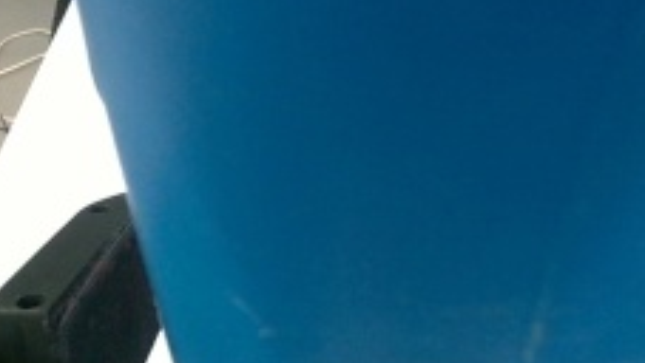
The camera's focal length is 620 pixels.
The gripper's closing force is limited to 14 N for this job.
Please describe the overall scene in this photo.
A smooth blue object fills most of the view at close range, with a few faint light marks on it. Behind it are a bright white surface and a black part with small round holes at the lower left. A grey area with a pale, thin cord appears in the upper left corner.
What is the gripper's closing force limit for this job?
14 N
Work out how far the point at pixel column 453, row 109 is from the camera's viewpoint. (in cm)
3.6 cm
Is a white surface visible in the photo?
Yes, it is.
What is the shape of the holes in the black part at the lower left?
The holes appear round.
